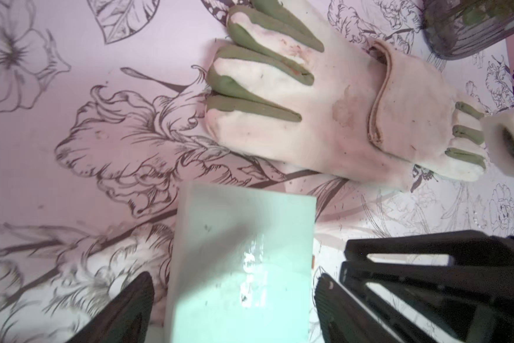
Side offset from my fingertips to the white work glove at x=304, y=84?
From here, 2.4 in right.

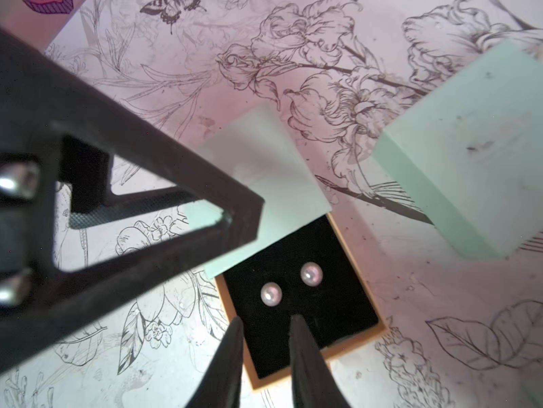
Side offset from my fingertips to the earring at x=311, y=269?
From here, 1.1 in right.

